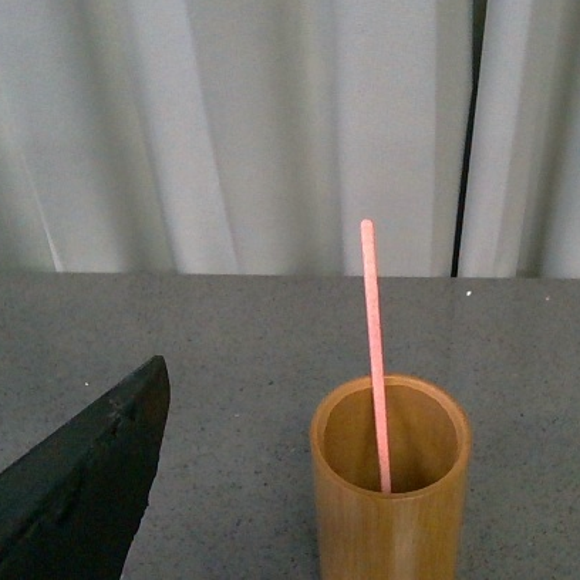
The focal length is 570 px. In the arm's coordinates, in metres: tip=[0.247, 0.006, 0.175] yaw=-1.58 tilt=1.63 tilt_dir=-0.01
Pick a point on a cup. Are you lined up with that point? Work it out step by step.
Cup: pixel (398, 536)
Where the gripper would land if it went straight down: below the image
Error right in the image ~ 0.011 m
Error up in the image ~ 0.094 m
Image right, in the arm's axes = (cos(yaw), sin(yaw)) = (cos(-1.58), sin(-1.58)) = (-0.009, -1.000)
Image up, in the arm's axes = (-sin(yaw), cos(yaw)) = (1.000, -0.009)
Move = error right * image right + error up * image up = 0.011 * (-0.009, -1.000) + 0.094 * (1.000, -0.009) = (0.094, -0.012) m
Target = tip + move = (0.247, 0.006) + (0.094, -0.012) = (0.341, -0.006) m
Length of the move = sqrt(0.094**2 + (-0.012)**2) = 0.095 m
Lined up (within 0.02 m)? 0.095 >= 0.02, so no
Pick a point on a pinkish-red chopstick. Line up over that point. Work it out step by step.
Pinkish-red chopstick: pixel (367, 231)
Where the gripper would land if it went straight down: below the image
Error right in the image ~ 0.001 m
Error up in the image ~ 0.197 m
Image right, in the arm's axes = (cos(yaw), sin(yaw)) = (cos(-1.58), sin(-1.58)) = (-0.009, -1.000)
Image up, in the arm's axes = (-sin(yaw), cos(yaw)) = (1.000, -0.009)
Move = error right * image right + error up * image up = 0.001 * (-0.009, -1.000) + 0.197 * (1.000, -0.009) = (0.197, -0.003) m
Target = tip + move = (0.247, 0.006) + (0.197, -0.003) = (0.444, 0.003) m
Length of the move = sqrt(0.197**2 + (-0.003)**2) = 0.197 m
Lined up to begin with (within 0.02 m)? 0.197 >= 0.02, so no
